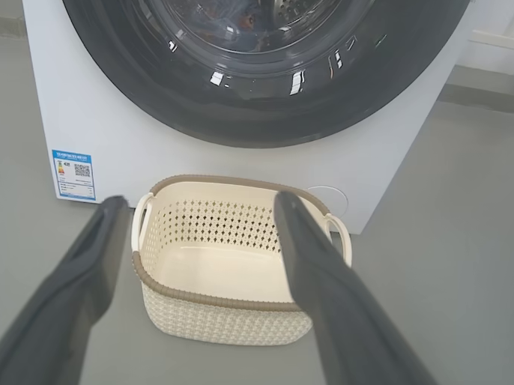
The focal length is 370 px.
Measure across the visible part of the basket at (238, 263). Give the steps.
True size ≈ 23.9 cm
Edges: (230, 345), (248, 179)
Size in pixels = sqrt((248 - 230)^2 + (345 - 179)^2) = 167 px
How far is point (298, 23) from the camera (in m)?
0.49
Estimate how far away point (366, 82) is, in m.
0.46
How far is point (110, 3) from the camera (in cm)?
44.3
